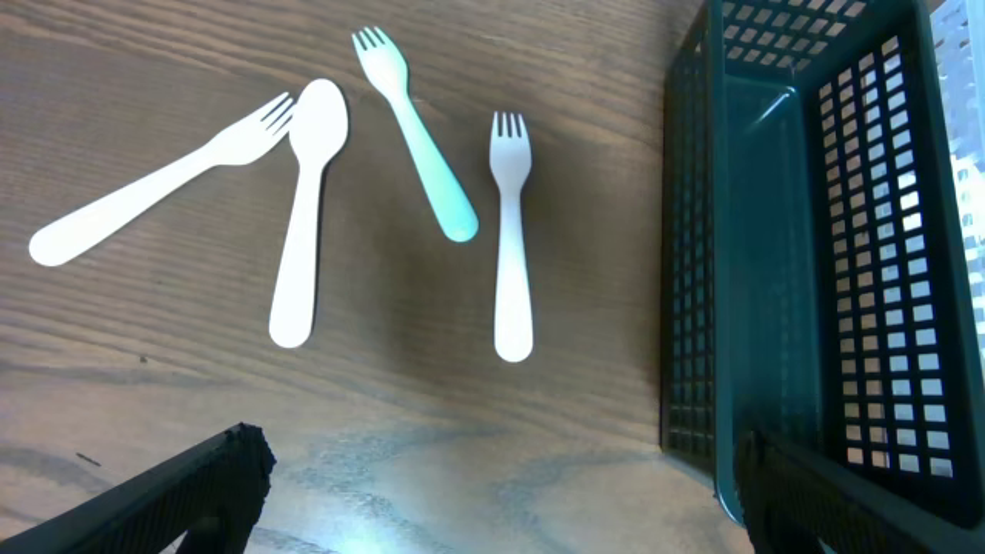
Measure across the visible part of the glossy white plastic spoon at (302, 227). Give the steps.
True size ~ 16.6 cm
Edge pixels: (283, 347), (327, 81)
Size in the image = sqrt((327 - 283)**2 + (347 - 81)**2) = 270 px
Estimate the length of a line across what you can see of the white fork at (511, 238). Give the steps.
True size ~ 15.8 cm
Edge pixels: (510, 114), (512, 362)
Size in the image = sqrt((512 - 510)**2 + (362 - 114)**2) = 248 px
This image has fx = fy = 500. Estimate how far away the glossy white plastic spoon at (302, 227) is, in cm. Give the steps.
Depth = focal length * true size / size in the image = 500 * 16.6 / 270 = 30.7 cm
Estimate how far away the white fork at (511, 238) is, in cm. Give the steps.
Depth = focal length * true size / size in the image = 500 * 15.8 / 248 = 31.9 cm
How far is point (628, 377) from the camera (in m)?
0.29
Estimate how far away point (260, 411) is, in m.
0.27
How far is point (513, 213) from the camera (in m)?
0.31
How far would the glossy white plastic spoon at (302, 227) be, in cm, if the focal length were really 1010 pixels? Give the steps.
Depth = focal length * true size / size in the image = 1010 * 16.6 / 270 = 62.1 cm
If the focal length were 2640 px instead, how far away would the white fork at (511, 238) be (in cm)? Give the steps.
Depth = focal length * true size / size in the image = 2640 * 15.8 / 248 = 168.2 cm
